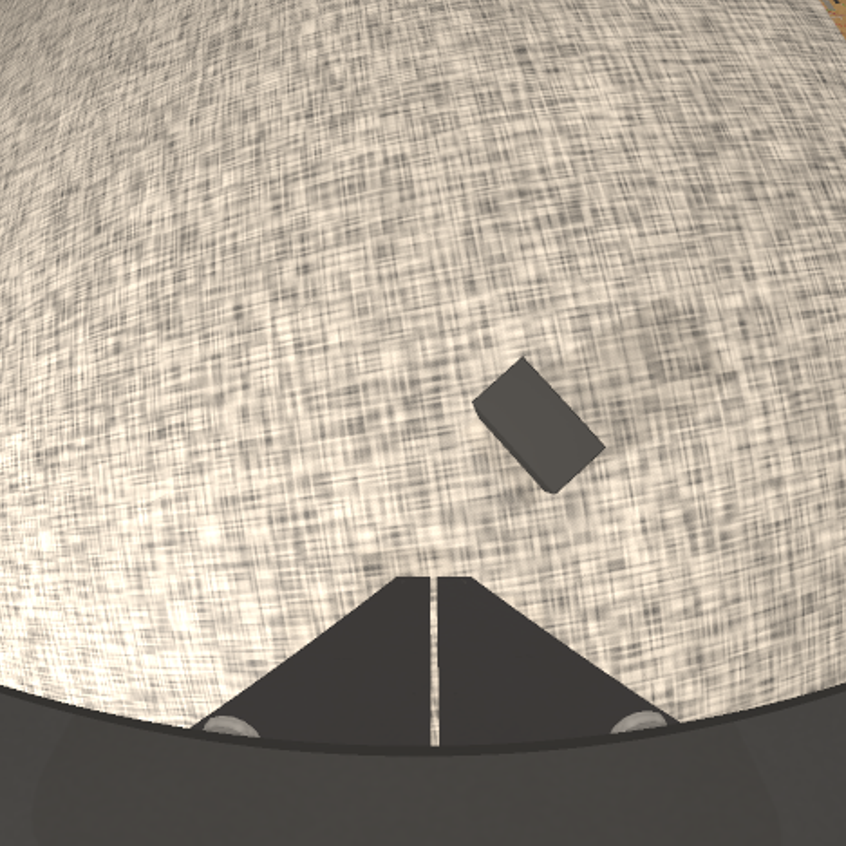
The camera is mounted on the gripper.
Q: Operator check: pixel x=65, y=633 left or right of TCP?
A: Left.
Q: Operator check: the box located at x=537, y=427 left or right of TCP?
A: Right.
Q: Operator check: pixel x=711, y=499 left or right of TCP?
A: Right.
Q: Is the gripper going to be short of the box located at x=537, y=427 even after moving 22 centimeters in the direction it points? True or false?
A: False.
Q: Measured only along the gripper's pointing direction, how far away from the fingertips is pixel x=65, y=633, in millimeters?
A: 220 millimeters.
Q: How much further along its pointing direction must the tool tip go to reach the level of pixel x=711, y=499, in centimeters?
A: 20.9 centimeters.
